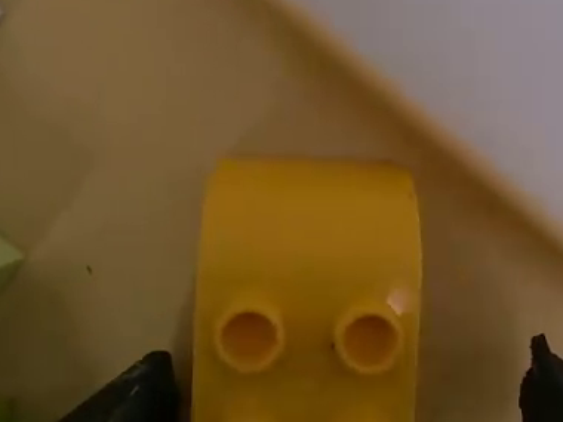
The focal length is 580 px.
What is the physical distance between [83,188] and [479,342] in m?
0.074

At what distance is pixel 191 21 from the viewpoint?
0.098 metres

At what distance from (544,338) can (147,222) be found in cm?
7.2

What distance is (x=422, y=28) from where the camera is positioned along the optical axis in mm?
99

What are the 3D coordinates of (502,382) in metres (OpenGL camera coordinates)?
(0.040, -0.031, -0.102)

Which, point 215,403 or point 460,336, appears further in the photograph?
point 460,336

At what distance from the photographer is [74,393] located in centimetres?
10.5

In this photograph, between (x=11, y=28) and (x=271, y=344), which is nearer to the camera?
(x=271, y=344)

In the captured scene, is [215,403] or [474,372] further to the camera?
[474,372]

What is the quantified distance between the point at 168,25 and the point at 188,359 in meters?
0.057

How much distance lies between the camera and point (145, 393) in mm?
85

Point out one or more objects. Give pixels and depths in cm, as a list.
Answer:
- yellow-orange block (305,261): 8.1 cm

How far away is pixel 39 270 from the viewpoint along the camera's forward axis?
10.3cm

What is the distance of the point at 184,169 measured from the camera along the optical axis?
0.101m

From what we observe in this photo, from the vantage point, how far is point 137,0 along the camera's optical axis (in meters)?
0.098

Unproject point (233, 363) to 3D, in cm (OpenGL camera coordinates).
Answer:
(-0.6, -2.0, -7.8)

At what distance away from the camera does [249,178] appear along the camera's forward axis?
3.48 inches
